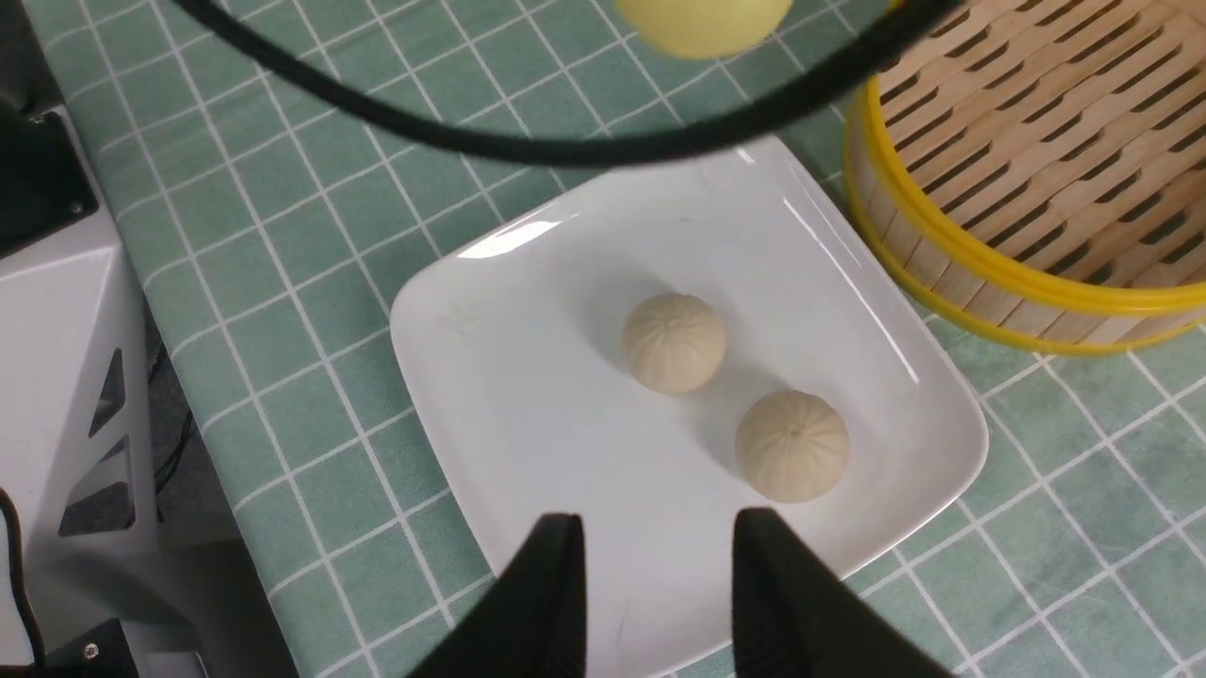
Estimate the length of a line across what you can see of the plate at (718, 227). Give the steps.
Actual span ~ 24.5 cm
Edges: (466, 517), (889, 280)
Span in the image = sqrt((889 - 466)**2 + (517 - 280)**2) = 485 px
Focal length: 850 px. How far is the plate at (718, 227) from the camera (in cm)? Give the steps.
Distance from the camera = focal length * actual span / span in the image = 850 * 24.5 / 485 = 42.9 cm
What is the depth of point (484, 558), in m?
0.42
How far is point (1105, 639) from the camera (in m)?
0.39
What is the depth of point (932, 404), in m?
0.42
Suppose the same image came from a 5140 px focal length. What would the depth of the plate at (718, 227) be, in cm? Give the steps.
Distance from the camera = focal length * actual span / span in the image = 5140 * 24.5 / 485 = 259.6 cm
